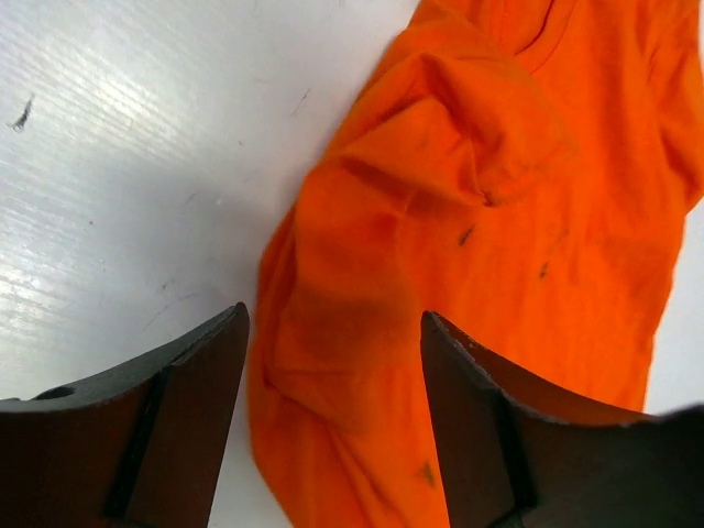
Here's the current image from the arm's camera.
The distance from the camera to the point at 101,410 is 64mm.
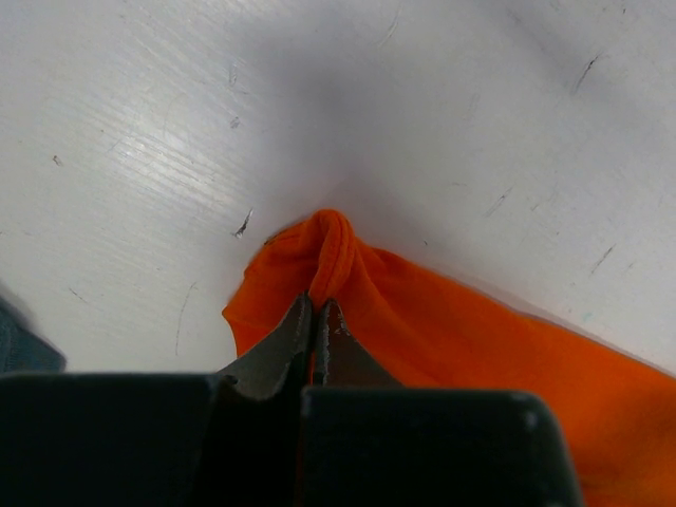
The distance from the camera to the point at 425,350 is 193mm.
